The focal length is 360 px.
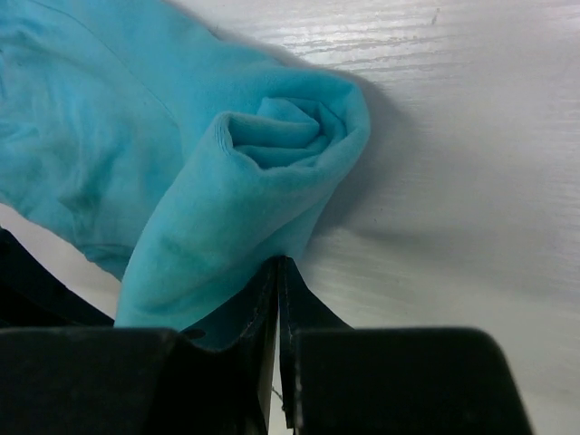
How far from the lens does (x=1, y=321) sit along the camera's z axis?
0.15 meters

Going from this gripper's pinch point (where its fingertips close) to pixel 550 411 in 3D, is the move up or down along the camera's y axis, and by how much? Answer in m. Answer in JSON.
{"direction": "down", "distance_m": 0.063}

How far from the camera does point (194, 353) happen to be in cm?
3.7

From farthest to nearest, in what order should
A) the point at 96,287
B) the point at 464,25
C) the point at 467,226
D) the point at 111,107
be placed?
1. the point at 96,287
2. the point at 111,107
3. the point at 467,226
4. the point at 464,25

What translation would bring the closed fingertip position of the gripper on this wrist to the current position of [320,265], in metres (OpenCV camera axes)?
(0.020, 0.004, 0.033)

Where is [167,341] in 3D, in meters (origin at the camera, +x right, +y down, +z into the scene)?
(-0.012, 0.011, 0.033)

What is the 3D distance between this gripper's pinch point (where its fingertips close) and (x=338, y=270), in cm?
4.0

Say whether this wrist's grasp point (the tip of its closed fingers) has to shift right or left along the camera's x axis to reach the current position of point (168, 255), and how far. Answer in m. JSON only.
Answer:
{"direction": "left", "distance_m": 0.043}

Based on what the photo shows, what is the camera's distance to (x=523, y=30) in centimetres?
11.0

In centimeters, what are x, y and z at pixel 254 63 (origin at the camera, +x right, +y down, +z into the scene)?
(-1.6, -6.5, 14.8)

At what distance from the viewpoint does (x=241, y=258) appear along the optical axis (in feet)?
0.46

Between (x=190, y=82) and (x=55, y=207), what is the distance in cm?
16.0

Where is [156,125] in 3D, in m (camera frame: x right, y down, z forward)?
(-0.071, -0.049, 0.186)

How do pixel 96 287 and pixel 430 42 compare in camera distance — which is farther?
pixel 96 287

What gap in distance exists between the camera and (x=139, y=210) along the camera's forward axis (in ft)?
0.70

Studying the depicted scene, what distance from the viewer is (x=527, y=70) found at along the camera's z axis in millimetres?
113

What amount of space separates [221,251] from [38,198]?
201mm

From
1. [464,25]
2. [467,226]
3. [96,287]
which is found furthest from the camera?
[96,287]

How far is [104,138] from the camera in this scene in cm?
20.8

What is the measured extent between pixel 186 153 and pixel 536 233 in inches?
6.01

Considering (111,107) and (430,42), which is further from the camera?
(111,107)

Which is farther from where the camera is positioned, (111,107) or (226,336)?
(111,107)

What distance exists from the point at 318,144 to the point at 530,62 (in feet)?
0.24

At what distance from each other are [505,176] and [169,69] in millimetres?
150

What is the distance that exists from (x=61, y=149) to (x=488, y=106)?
243 millimetres

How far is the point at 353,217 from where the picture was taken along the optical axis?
16.2 centimetres

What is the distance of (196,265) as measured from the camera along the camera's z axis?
0.455ft
